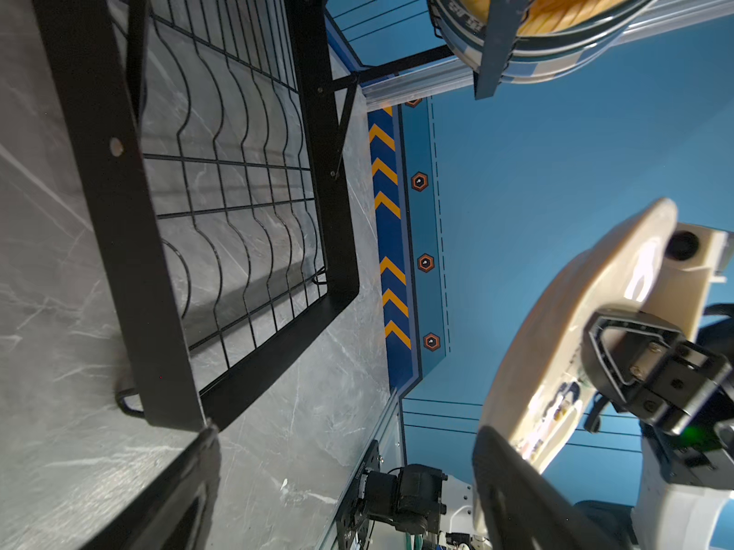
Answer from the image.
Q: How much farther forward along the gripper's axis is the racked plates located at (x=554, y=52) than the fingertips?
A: 0.200 m
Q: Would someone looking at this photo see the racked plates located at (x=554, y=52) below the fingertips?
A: no
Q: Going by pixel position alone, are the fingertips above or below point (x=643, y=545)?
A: above
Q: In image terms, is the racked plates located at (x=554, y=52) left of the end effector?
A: no
